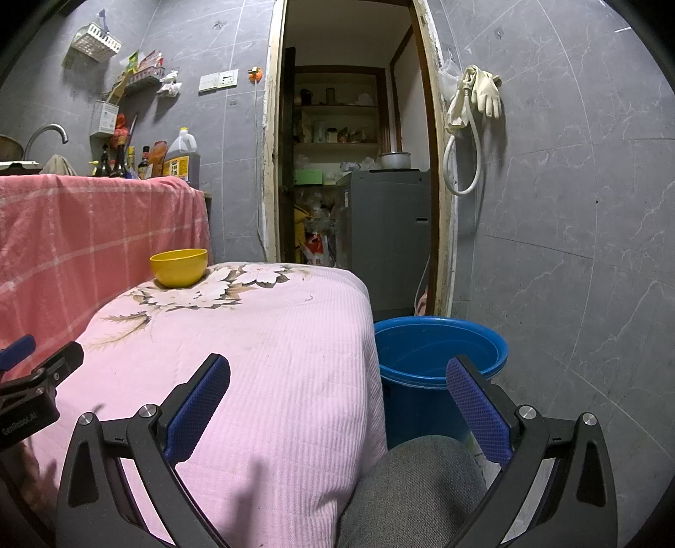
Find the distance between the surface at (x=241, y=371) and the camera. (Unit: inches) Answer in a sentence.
The distance between the lens and the surface at (x=241, y=371) is 8.4 in.
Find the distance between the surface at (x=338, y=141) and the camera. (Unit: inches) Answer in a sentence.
The distance between the lens and the surface at (x=338, y=141) is 79.4 in.
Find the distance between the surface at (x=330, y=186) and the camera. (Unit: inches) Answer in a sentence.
The distance between the lens and the surface at (x=330, y=186) is 79.9 in.
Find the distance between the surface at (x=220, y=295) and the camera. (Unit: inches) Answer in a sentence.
The distance between the lens and the surface at (x=220, y=295) is 17.2 in.
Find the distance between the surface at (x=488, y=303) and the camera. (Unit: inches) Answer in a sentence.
The distance between the lens and the surface at (x=488, y=303) is 34.9 in.
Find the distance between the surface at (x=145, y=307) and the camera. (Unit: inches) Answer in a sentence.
The distance between the lens and the surface at (x=145, y=307) is 13.3 in.
